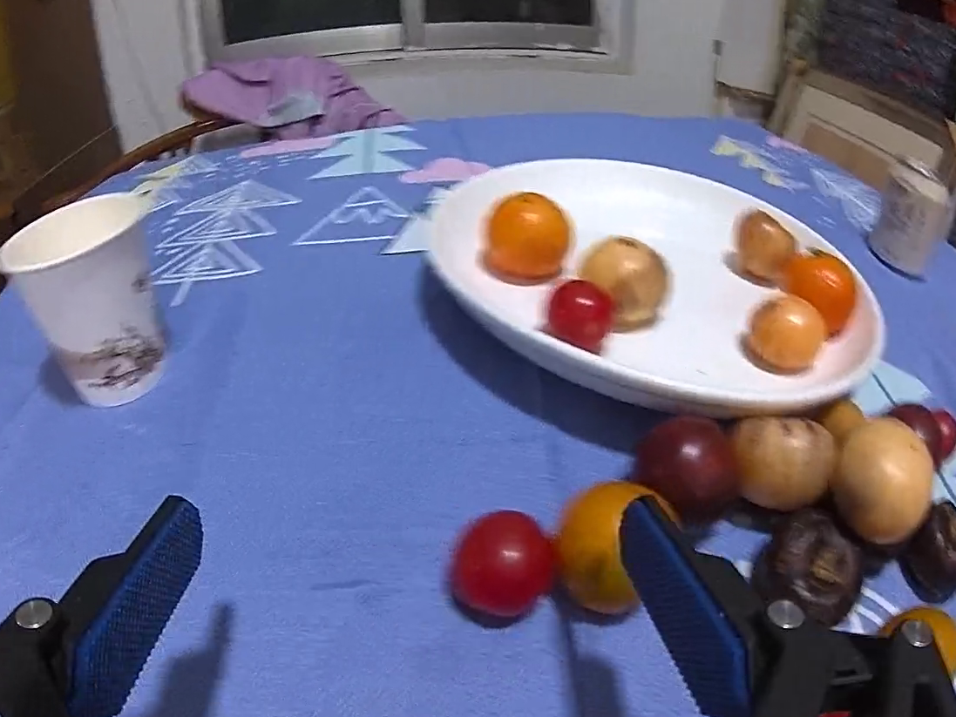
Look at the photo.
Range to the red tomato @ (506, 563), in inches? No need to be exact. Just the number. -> 5
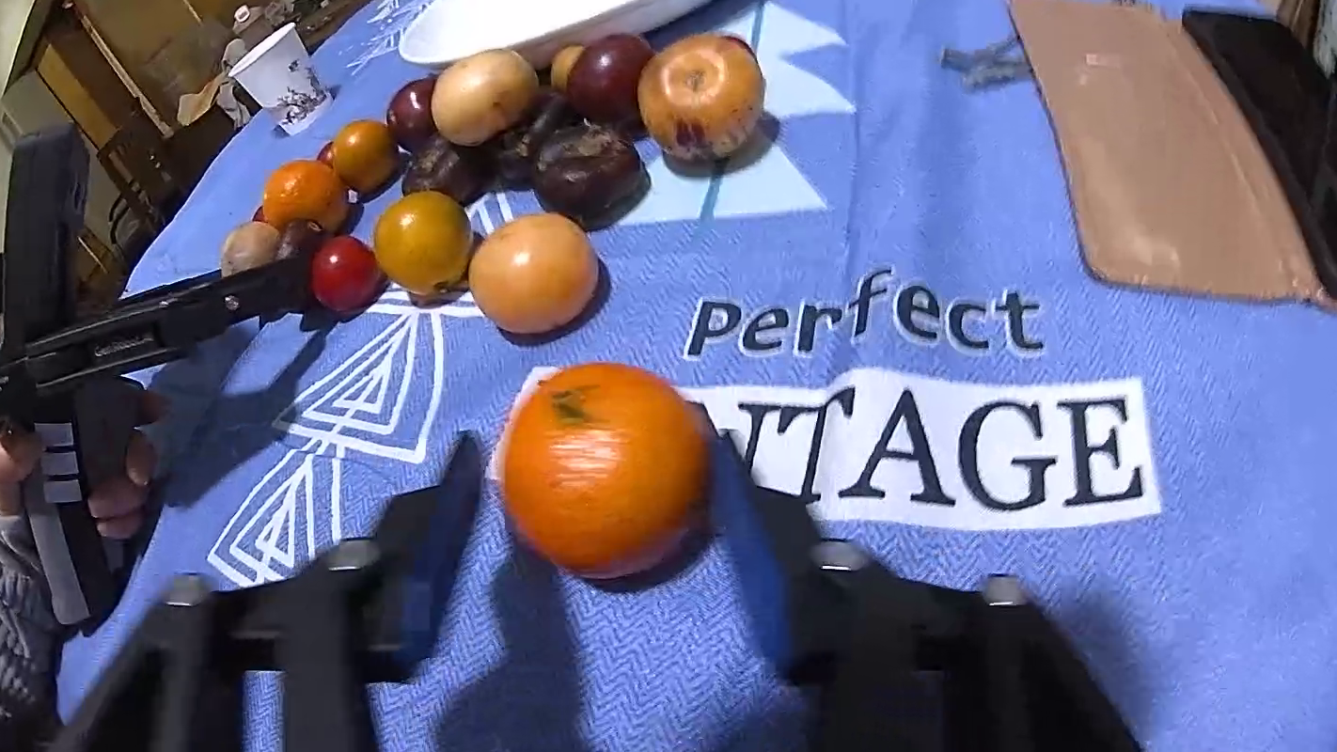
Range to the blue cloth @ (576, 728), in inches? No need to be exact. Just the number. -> 4
